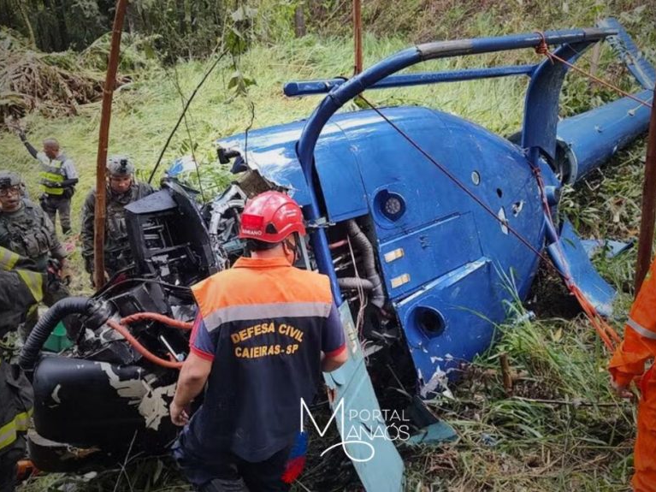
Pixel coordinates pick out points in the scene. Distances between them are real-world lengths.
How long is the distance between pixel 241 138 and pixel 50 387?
1752 mm

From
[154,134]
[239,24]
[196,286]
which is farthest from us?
[154,134]

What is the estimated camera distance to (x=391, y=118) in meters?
3.61

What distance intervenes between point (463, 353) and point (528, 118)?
6.30 feet

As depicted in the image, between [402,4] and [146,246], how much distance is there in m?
9.15

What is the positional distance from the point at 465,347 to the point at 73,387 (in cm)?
232

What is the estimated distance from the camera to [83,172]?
6.89m

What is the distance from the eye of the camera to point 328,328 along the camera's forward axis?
2.20 m

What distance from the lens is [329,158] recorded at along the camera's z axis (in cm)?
319

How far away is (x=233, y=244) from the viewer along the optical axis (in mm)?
3186

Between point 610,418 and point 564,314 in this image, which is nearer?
point 610,418

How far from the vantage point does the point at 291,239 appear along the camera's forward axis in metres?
2.18

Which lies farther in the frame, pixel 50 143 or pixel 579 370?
pixel 50 143

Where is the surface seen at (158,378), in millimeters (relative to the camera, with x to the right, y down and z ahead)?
(-799, 627, 2604)

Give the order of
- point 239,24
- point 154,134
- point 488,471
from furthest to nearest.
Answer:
point 154,134
point 239,24
point 488,471

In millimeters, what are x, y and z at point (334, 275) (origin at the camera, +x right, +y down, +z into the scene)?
(39, 159, 2990)

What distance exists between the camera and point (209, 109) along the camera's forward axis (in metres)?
8.38

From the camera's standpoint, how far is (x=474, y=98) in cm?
684

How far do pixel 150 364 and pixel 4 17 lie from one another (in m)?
1.80

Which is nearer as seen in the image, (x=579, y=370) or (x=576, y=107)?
(x=579, y=370)

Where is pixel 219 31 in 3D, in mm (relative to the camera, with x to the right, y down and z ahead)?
(-1218, -2415, 6174)

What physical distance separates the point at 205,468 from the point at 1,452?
0.84 metres

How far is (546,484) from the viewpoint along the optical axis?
2.81 m
